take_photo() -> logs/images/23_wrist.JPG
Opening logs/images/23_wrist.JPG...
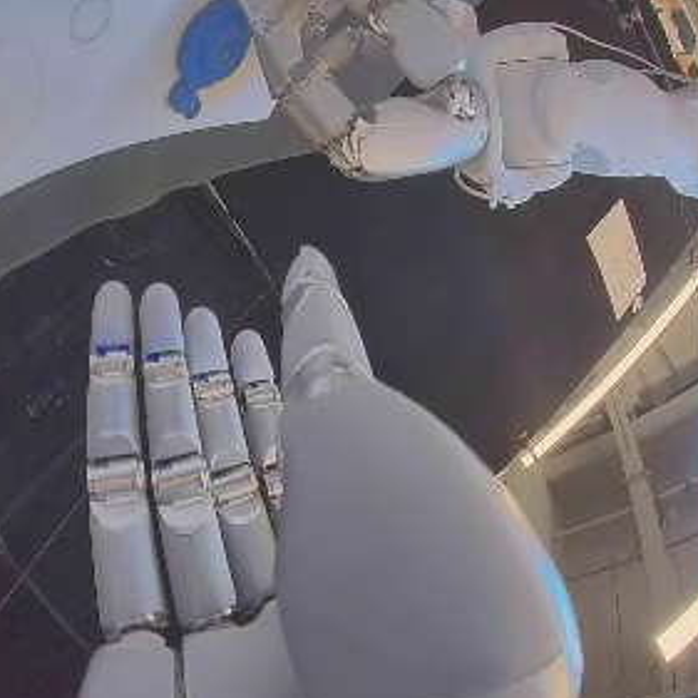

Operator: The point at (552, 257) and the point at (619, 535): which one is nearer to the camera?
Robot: The point at (552, 257)
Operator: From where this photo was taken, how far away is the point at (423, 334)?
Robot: 103.3 centimeters
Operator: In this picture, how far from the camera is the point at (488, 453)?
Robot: 108.4 centimeters
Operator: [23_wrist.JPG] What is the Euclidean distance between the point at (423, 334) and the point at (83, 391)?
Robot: 91.8 centimeters
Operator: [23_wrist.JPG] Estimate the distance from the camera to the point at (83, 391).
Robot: 57.3 centimeters
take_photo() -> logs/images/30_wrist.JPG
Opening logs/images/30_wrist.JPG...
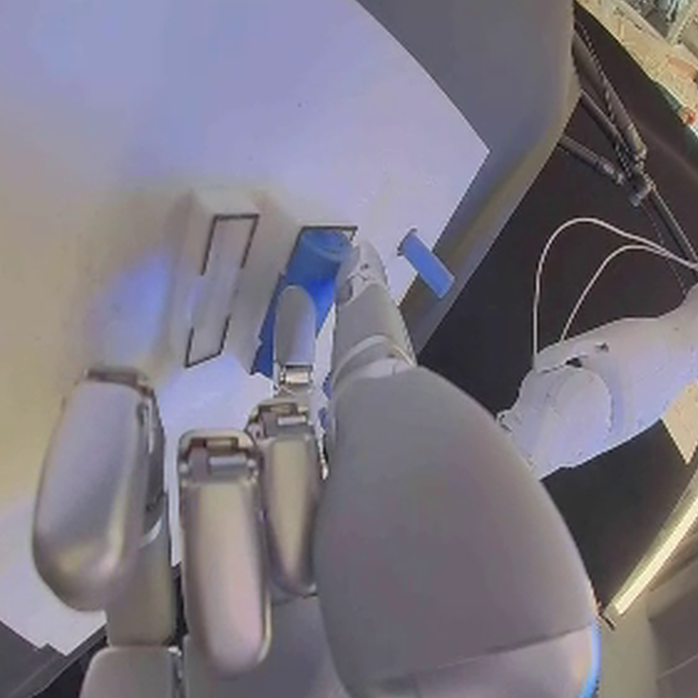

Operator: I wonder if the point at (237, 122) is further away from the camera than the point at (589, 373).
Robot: No
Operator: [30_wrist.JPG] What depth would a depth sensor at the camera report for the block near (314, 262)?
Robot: 12.6 centimeters
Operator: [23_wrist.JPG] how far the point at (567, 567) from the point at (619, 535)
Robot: 49.2 centimeters
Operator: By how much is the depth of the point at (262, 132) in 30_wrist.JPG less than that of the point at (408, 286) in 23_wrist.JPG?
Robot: 90.6 centimeters
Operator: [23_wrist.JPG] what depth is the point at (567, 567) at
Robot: 218.0 centimeters
